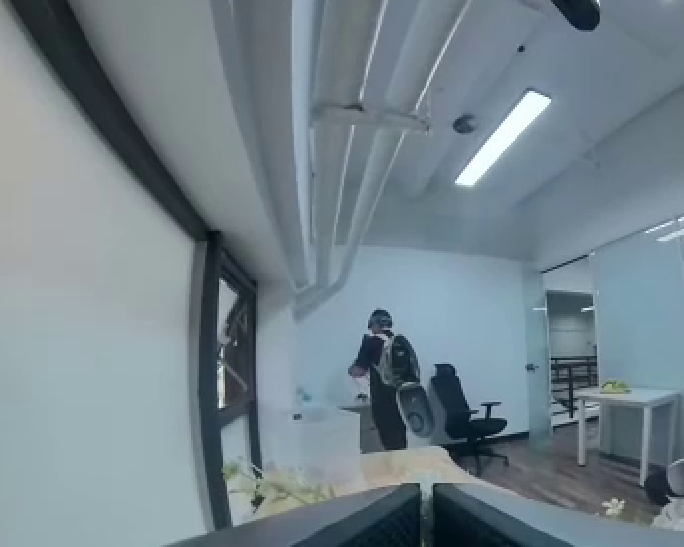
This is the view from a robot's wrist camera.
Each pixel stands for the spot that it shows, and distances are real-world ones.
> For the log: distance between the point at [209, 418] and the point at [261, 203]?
That's roughly 904 millimeters.
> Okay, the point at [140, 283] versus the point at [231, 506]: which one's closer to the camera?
The nearer one is the point at [140, 283].
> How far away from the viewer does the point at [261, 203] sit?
The point at [261, 203] sits about 1194 millimeters away.
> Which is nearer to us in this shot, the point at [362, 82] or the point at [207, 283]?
That's the point at [362, 82].
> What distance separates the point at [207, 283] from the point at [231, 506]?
Around 1019 millimeters, point to point.
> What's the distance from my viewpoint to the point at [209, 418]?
Looks like 1188 millimeters.
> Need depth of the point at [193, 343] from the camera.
Depth: 1258 millimeters.
